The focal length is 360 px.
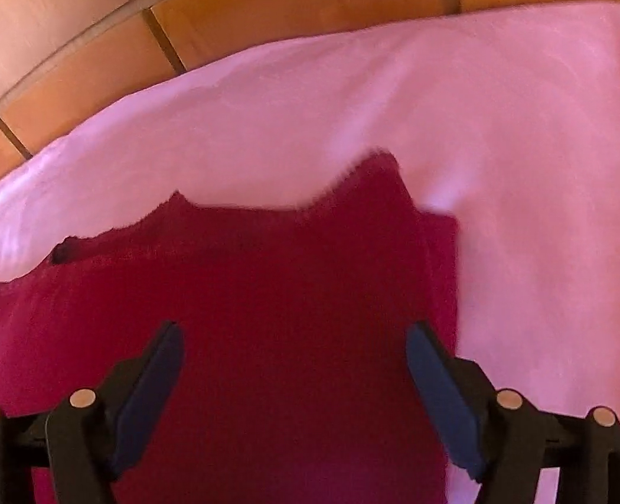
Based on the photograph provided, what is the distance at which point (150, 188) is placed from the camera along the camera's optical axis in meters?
0.30

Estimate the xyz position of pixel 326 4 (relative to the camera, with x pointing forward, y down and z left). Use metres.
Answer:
(0.373, -0.304, -0.025)

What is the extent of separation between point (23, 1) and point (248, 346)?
57.6 cm

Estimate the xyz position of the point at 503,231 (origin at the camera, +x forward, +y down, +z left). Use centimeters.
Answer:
(16.8, -0.9, -10.0)

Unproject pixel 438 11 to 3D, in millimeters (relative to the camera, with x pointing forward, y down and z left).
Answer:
(372, -306, -171)

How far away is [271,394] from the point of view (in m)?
0.14

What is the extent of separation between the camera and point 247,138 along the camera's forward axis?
28.9 centimetres

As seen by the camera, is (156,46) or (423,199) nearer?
(423,199)

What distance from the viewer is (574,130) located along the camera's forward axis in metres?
0.19

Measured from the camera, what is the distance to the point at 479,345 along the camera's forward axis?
0.460 ft

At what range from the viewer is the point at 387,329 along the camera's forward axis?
149 millimetres

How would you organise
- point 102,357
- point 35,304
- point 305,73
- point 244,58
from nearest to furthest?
1. point 102,357
2. point 35,304
3. point 305,73
4. point 244,58

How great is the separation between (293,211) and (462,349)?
0.12 m

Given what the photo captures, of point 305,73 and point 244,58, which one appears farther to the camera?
point 244,58

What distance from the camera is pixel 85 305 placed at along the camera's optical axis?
20.5 cm

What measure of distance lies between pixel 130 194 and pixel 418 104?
0.857ft

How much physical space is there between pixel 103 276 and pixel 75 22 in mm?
410

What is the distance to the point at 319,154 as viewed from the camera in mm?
248

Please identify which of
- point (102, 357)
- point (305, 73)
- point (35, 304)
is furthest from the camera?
point (305, 73)

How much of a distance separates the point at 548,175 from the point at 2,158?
857 mm

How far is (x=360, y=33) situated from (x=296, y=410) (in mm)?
379

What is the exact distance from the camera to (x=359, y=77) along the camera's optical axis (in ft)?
0.95

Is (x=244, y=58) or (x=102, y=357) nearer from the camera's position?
(x=102, y=357)
